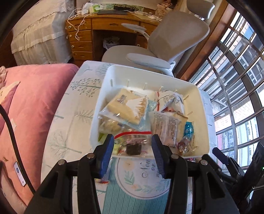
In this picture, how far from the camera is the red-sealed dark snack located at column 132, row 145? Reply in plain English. It's 24.1cm away.
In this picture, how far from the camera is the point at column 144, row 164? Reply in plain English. It's 26.1cm away.
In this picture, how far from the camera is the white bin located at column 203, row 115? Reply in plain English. It's 26.4cm away.
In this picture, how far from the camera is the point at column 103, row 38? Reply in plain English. It's 113.8cm away.
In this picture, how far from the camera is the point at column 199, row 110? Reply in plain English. It's 28.6cm away.
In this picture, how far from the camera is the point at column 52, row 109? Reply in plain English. It's 44.1cm away.
